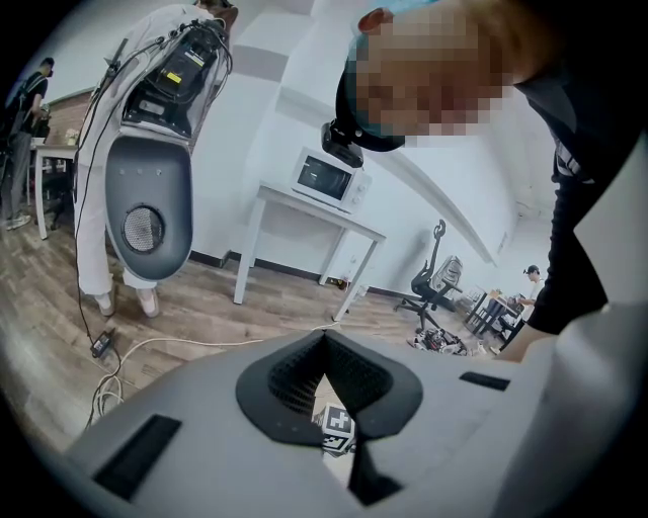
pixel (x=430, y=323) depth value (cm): 164
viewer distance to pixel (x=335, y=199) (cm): 82
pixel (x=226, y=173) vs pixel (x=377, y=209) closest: pixel (x=226, y=173)
